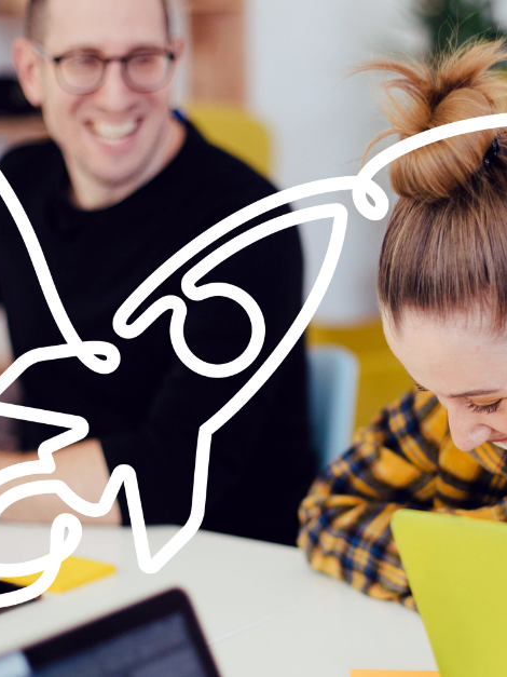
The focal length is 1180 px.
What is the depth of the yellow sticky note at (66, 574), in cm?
121.7
